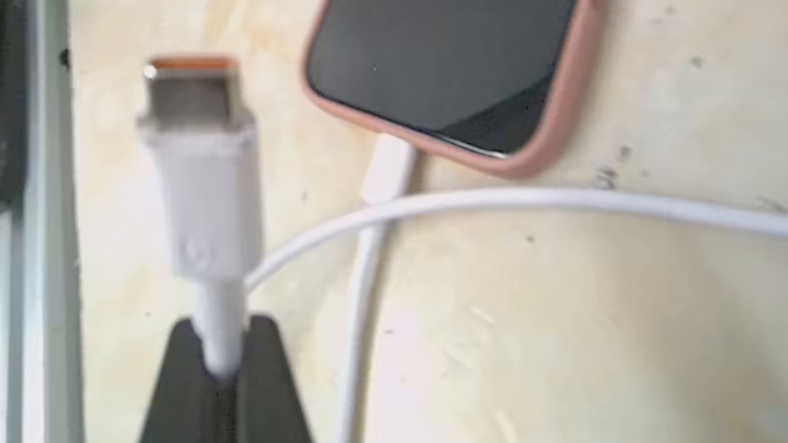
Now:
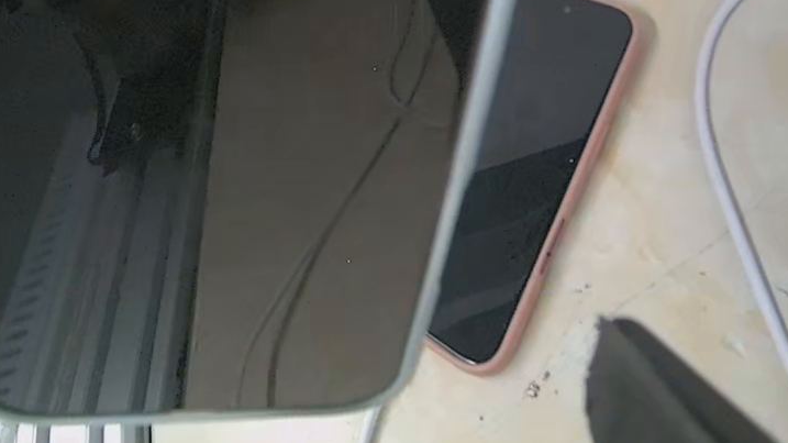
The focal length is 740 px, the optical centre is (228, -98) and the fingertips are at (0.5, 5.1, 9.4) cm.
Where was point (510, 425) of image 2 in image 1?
[576, 240]
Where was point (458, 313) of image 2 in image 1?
[478, 100]
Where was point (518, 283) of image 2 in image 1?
[558, 31]
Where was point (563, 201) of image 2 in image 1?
out of view
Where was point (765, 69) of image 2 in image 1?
out of view
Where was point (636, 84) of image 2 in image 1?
out of view
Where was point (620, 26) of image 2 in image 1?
out of view
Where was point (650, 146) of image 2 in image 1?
out of view
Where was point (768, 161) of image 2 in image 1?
out of view
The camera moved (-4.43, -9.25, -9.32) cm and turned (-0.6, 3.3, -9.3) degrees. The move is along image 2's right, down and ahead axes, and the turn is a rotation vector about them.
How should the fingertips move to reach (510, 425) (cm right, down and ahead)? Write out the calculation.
In image 1: (576, 240)
Lens distortion: small, but non-square pixels can throw off triangulation
Depth ≈ 25.5 cm
Right of the camera ≈ 9.7 cm
Down from the camera ≈ 16.8 cm
From the fingertips = (right, down, depth) - fingertips = (9.7, 16.8, 25.5) - (0.5, 5.1, 9.4) = (9.2, 11.7, 16.1) cm
Would closing now pinch that exact spot? no
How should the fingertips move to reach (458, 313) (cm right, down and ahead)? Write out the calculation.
In image 1: (478, 100)
Lens distortion: small, but non-square pixels can throw off triangulation
Depth ≈ 27.3 cm
Right of the camera ≈ 8.5 cm
Down from the camera ≈ 14.1 cm
From the fingertips = (right, down, depth) - fingertips = (8.5, 14.1, 27.3) - (0.5, 5.1, 9.4) = (8.0, 9.0, 17.9) cm
Would closing now pinch that exact spot? no
